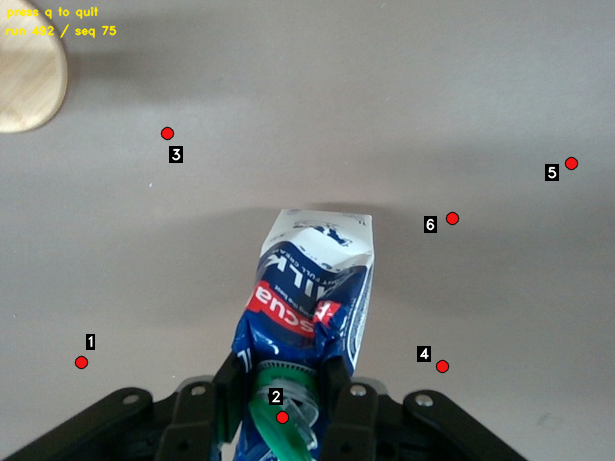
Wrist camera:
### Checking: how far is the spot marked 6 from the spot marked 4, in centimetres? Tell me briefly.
About 17.3 centimeters, straight-line.

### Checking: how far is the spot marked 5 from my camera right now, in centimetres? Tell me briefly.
Looks like 35.9 centimeters.

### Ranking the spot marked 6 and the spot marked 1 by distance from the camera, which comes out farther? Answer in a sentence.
The spot marked 1 is the more distant one.

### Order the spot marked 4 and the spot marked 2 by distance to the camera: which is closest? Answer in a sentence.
The spot marked 2 sits closer.

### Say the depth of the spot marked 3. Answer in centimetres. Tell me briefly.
36.1 centimeters, roughly.

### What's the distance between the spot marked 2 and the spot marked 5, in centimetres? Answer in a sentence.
They're about 37.4 centimeters apart.

